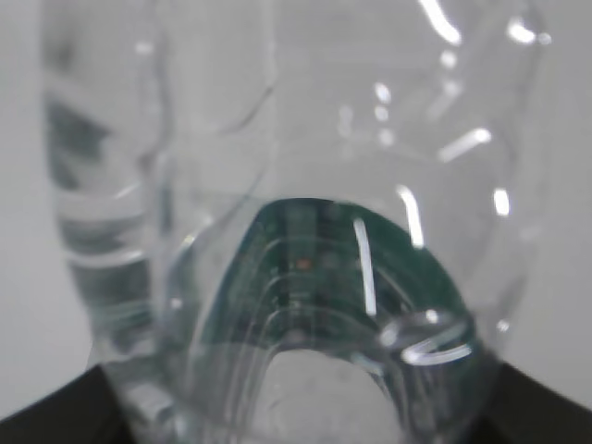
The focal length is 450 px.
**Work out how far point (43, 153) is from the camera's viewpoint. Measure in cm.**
approx. 33.4 centimetres

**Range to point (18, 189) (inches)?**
approx. 12.2 inches

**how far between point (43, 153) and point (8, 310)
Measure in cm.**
approx. 11.2 centimetres

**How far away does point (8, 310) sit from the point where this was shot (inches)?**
approx. 12.2 inches

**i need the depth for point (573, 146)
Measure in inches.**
approx. 11.5 inches

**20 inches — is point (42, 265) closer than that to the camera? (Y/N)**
Y

